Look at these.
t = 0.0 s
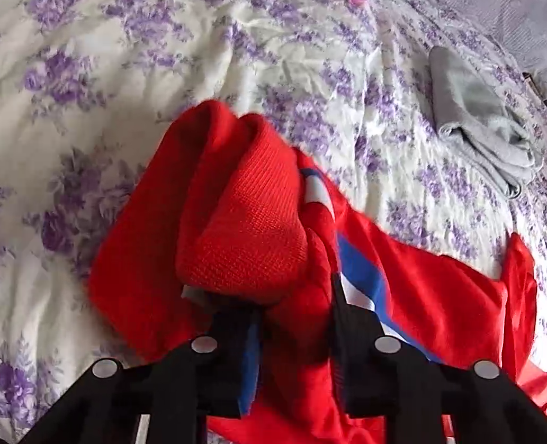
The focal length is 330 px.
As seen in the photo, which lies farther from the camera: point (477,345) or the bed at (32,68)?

Point (477,345)

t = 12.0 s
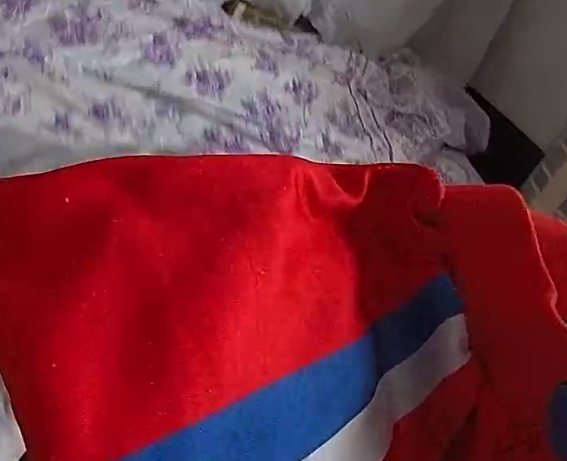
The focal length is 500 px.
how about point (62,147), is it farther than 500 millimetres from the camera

No

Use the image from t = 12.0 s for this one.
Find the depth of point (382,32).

~815 millimetres

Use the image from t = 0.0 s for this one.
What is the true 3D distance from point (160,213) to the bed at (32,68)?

~130 millimetres

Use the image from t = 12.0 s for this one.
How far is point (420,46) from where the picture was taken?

~901 millimetres

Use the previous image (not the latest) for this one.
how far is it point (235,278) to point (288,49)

~250 millimetres

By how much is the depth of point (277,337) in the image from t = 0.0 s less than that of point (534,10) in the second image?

777 millimetres

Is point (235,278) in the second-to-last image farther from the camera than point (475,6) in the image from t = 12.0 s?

No

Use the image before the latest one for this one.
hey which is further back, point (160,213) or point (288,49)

Point (288,49)

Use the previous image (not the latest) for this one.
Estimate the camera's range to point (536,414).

~44 millimetres

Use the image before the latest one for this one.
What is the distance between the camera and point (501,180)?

~445 millimetres

